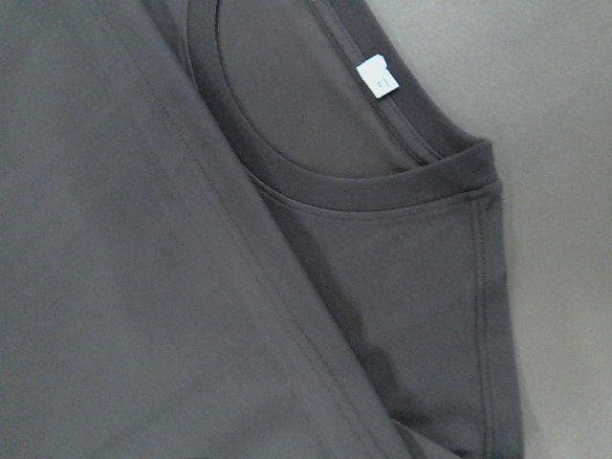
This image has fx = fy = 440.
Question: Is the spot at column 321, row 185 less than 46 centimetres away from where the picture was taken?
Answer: Yes

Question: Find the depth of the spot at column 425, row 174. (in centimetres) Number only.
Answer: 20.8

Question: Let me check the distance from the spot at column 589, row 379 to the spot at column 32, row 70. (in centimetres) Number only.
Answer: 33.9

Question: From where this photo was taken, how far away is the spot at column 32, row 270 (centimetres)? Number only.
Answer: 27.0

